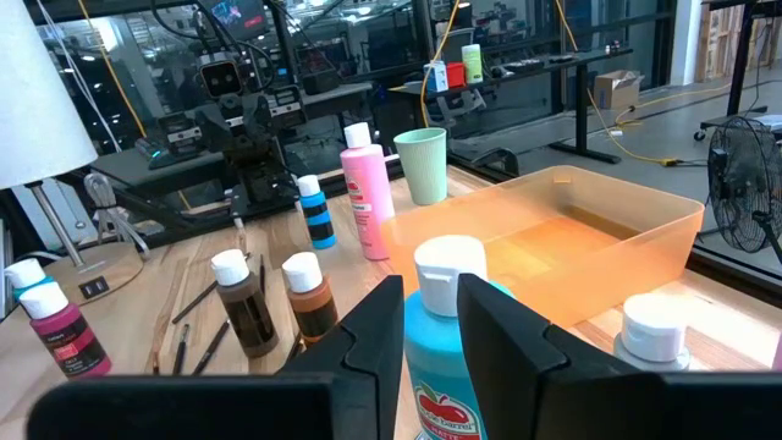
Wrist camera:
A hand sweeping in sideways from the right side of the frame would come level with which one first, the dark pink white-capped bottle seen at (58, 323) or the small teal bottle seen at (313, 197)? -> The small teal bottle.
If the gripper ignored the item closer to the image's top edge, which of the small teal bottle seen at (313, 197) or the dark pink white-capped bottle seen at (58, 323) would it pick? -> The dark pink white-capped bottle.
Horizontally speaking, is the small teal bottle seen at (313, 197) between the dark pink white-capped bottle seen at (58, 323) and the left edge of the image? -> No.
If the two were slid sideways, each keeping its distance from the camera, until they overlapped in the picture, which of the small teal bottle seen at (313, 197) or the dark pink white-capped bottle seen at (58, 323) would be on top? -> The dark pink white-capped bottle.
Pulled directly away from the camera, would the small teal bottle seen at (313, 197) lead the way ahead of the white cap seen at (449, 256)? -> Yes.
